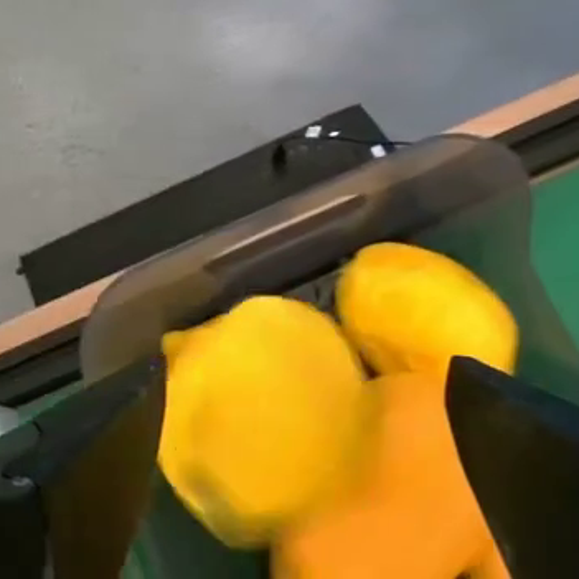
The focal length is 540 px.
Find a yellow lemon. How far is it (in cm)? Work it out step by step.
Location: (423, 314)
Endpoints: (337, 301), (515, 323)
Span in the image = sqrt((515 - 337)**2 + (323 - 301)**2) = 179 px
True span ~ 5.6 cm
Distance from the camera = focal length * true span / span in the image = 540 * 5.6 / 179 = 16.9 cm
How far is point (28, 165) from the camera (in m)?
1.164
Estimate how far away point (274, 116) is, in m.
1.133
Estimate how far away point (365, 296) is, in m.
0.173
